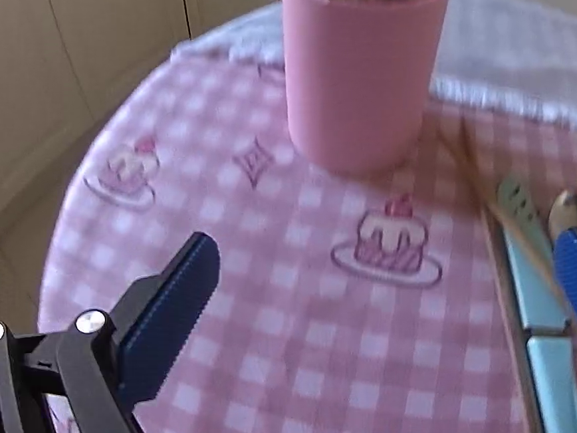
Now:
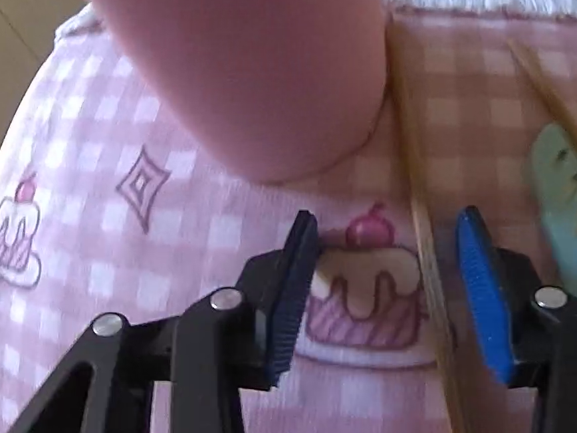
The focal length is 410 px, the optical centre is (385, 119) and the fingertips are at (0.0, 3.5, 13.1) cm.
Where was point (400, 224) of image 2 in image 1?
[416, 208]
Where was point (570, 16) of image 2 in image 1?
[534, 118]
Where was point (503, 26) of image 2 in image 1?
[491, 118]
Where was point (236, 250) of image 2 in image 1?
[317, 207]
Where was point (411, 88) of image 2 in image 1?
[430, 141]
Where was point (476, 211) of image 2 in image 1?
[460, 210]
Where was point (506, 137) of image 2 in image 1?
[483, 176]
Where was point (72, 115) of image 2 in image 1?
[195, 108]
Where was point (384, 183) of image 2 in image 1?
[410, 186]
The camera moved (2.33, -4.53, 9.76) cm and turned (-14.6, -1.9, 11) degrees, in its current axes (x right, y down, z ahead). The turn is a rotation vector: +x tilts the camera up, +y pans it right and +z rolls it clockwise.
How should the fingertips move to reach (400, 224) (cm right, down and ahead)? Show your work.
Match in image 1: (416, 208)
Lens distortion: small
With the camera's turn undone = (416, 208) rotated by (14.6, 1.9, -11) degrees = (435, 94)
Shift in y = 94 - 224 = -130 px
Pixels from centre = 94 - 119 = -25 px
Depth = (focal length · move down - pixels from centre · move ahead) / shift = (410 · (-4.53) - (-25) · 9.76) / (-130) = (-1857.3 - (-244)) / (-130) = -1613.3 / (-130) = 12.4 cm
Right of the camera = (x - centre x) · depth / focal length = (400 - 385) · 12.4 / 410 = 0.5 cm
Down from the camera = (y - centre y) · depth / focal length = (224 - 119) · 12.4 / 410 = 3.2 cm
From the fingertips = (right, down, depth) - fingertips = (0.5, 3.2, 12.4) - (0.0, 3.5, 13.1) = (0.5, -0.3, -0.7) cm
Is that point where the fingertips would close? yes
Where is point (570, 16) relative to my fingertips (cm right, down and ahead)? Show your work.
Match in image 1: (534, 118)
Lens distortion: too large to triangulate
Depth by eye ≈ 17.0 cm
Right of the camera ≈ 8.5 cm
Down from the camera ≈ -4.7 cm
From the fingertips = (right, down, depth) - fingertips = (8.5, -4.7, 17.0) - (0.0, 3.5, 13.1) = (8.5, -8.2, 3.9) cm
Is that point where the fingertips would close? no
